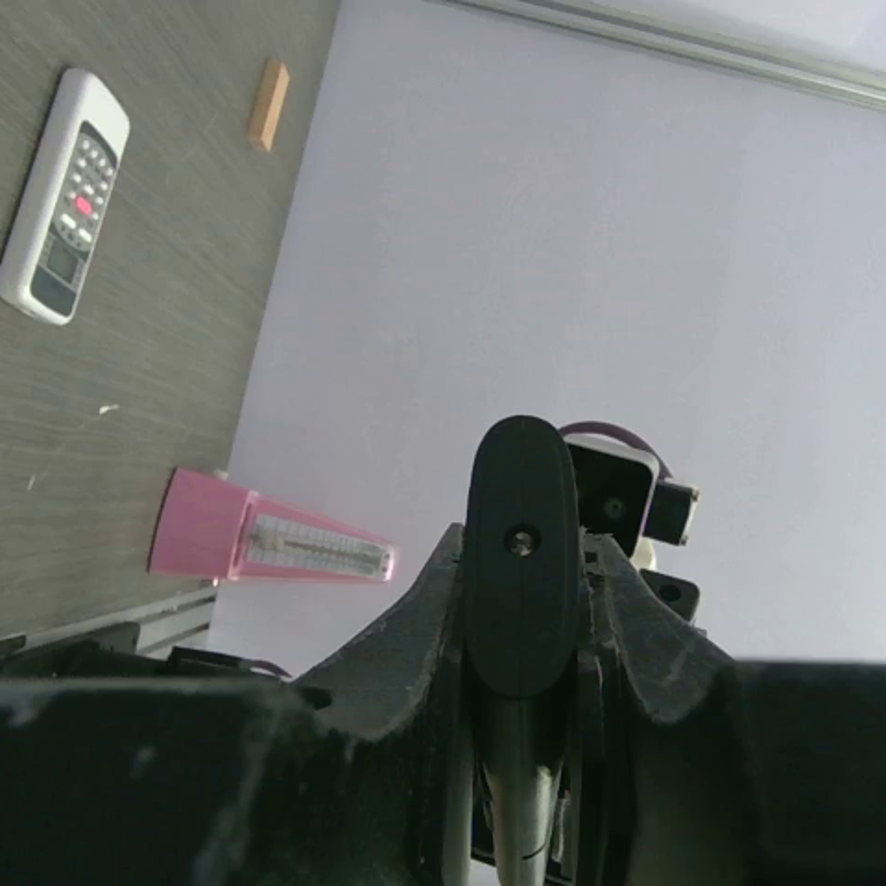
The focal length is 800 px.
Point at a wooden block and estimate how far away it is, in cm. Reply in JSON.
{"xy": [275, 74], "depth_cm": 70.4}
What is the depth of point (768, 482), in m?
0.918
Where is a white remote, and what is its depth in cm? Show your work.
Location: (63, 207)
Edge pixels: (28, 314), (102, 84)
Apparent size = √((102 − 28)² + (314 − 84)²) = 242 px
Real size ≈ 13.4 cm
Distance from the camera = focal length × real size / apparent size = 800 × 13.4 / 242 = 44.3 cm
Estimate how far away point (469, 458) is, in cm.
89.0
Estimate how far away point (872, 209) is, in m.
0.951
